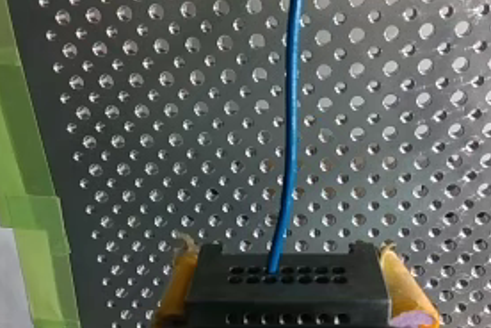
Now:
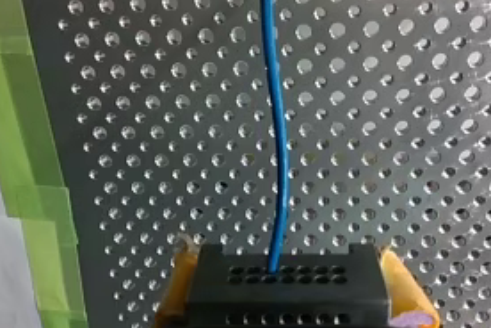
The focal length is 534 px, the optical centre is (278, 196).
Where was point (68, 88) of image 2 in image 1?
[57, 98]
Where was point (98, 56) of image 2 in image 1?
[86, 66]
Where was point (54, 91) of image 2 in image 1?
[43, 102]
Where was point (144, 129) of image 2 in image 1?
[134, 137]
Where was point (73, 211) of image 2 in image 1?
[65, 220]
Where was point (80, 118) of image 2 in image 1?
[70, 128]
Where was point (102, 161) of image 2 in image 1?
[92, 170]
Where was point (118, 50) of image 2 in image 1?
[106, 60]
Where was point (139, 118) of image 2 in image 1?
[128, 127]
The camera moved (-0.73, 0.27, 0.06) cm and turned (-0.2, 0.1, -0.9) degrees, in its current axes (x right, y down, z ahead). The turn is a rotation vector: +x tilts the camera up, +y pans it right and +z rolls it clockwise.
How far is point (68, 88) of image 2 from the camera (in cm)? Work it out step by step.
Same point in image 1: (57, 98)
Lens distortion: small
Without the rotation = (57, 98) rotated by (0.2, -0.1, 0.9) degrees = (57, 93)
Shift in x = 57 − 68 = -11 px
Pixels from centre = 57 − 278 = -221 px
Depth = (focal length × move right − pixels from centre × move ahead) ÷ shift = (534 × (-0.73) − (-221) × 0.06) ÷ (-11) = (-389.82 − (-13.26)) ÷ (-11) = -376.56 ÷ (-11) = 34.2 cm
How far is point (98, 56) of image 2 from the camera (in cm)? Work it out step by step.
Same point in image 1: (86, 66)
Lens distortion: small
Without the rotation = (86, 66) rotated by (0.2, -0.1, 0.9) degrees = (87, 61)
Shift in x = 87 − 98 = -11 px
Pixels from centre = 87 − 278 = -191 px
Depth = (focal length × move right − pixels from centre × move ahead) ÷ shift = (534 × (-0.73) − (-191) × 0.06) ÷ (-11) = (-389.82 − (-11.46)) ÷ (-11) = -378.36 ÷ (-11) = 34.4 cm
